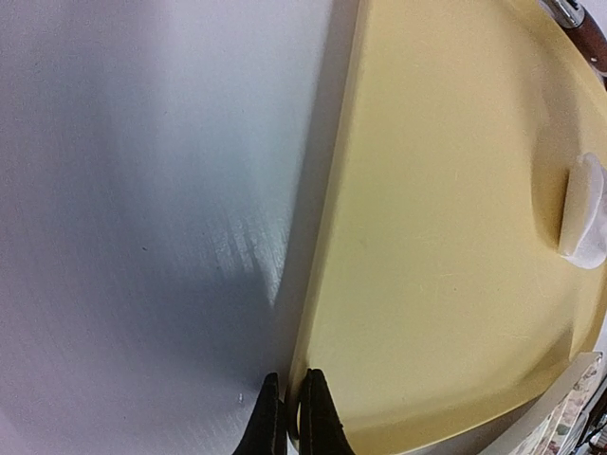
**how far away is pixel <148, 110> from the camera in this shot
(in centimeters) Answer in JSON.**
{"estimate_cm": 7.2}

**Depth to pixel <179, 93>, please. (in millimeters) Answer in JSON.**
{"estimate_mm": 74}

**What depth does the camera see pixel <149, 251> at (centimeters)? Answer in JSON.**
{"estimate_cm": 7.7}

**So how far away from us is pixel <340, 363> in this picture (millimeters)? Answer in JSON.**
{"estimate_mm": 103}

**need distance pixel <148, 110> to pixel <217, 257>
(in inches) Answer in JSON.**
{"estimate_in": 1.7}

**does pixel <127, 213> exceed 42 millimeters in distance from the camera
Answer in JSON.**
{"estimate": true}

